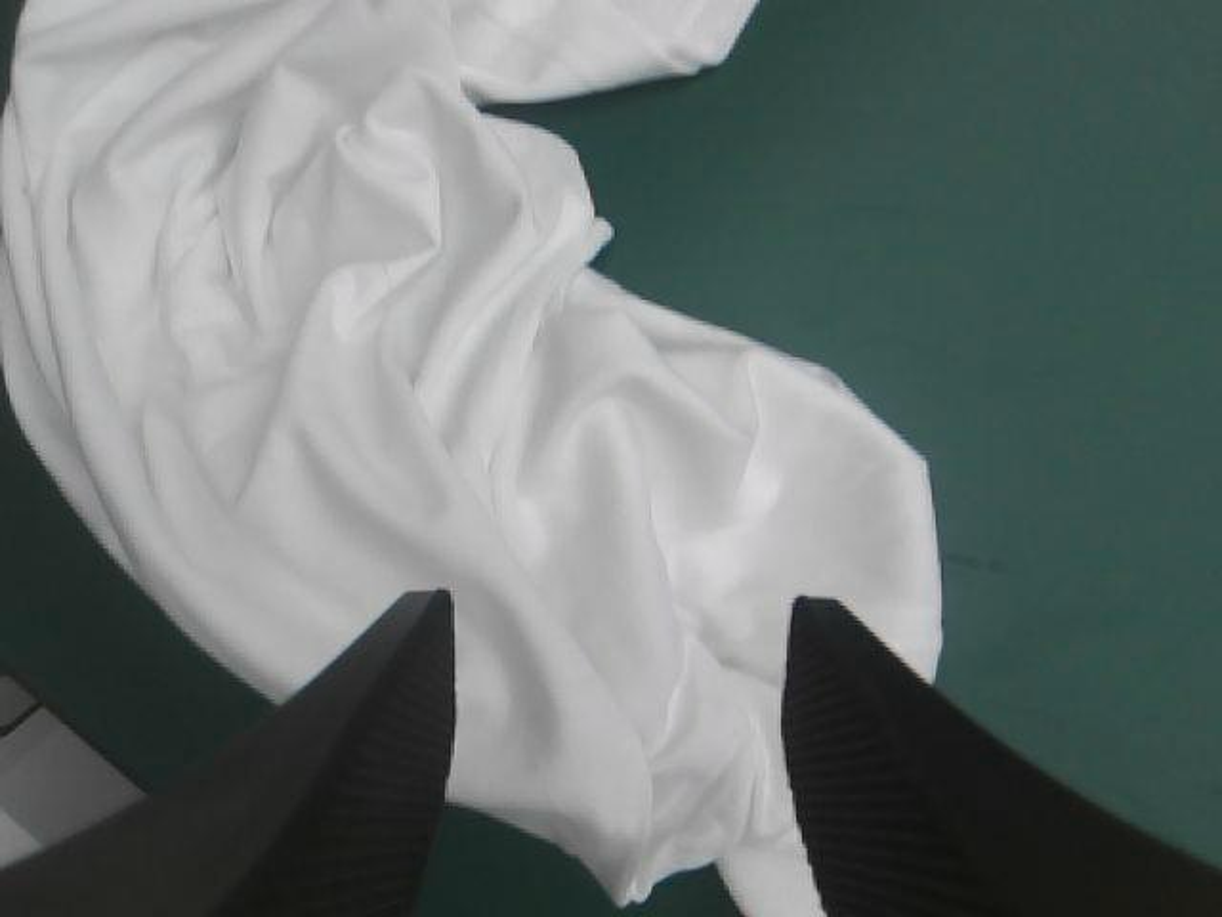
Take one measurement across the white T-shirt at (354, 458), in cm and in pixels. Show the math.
Real size ≈ 25.2 cm
Edge pixels: (42, 458), (919, 458)
Size in the image = 919 − 42 = 877 px
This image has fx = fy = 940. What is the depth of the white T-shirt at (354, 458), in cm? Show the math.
Distance = focal length × real size / size in the image = 940 × 25.2 / 877 = 27.0 cm
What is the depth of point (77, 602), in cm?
30.7
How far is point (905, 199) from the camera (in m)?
0.29
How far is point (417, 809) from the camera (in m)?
0.10
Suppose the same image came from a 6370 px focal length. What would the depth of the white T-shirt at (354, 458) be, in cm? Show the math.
Distance = focal length × real size / size in the image = 6370 × 25.2 / 877 = 183.0 cm
